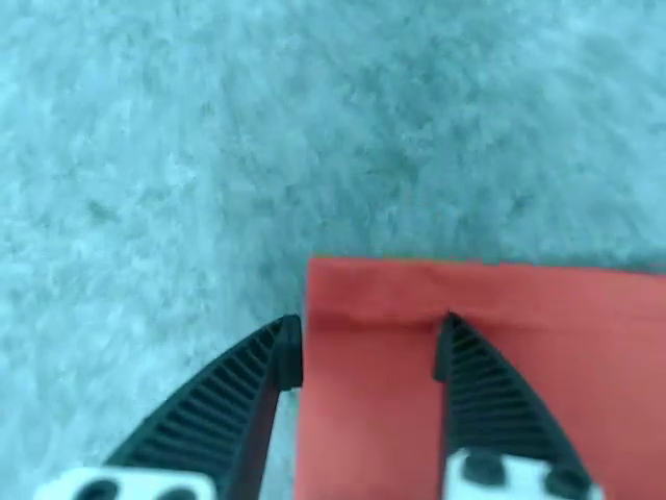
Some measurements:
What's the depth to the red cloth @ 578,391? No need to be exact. 12 centimetres.
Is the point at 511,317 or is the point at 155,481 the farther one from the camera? The point at 511,317.
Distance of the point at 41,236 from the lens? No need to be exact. 13 centimetres.
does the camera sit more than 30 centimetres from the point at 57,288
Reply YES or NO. NO.
